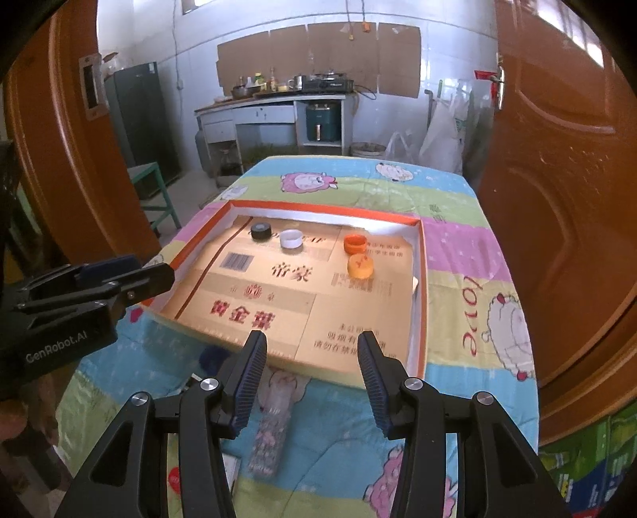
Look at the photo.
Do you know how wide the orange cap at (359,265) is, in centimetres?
2.9 cm

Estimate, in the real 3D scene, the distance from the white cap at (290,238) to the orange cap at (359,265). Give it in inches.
4.0 in

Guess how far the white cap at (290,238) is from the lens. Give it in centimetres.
32.0 cm

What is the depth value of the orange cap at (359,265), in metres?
0.271 m

